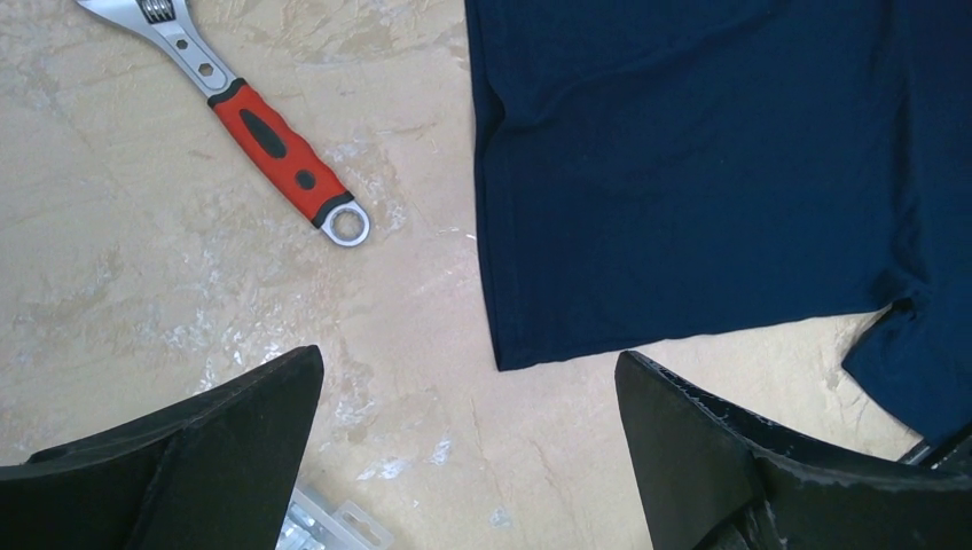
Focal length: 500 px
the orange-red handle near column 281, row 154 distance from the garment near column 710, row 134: 0.341 meters
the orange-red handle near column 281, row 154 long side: 0.102 meters
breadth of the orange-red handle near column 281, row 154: 0.034 meters
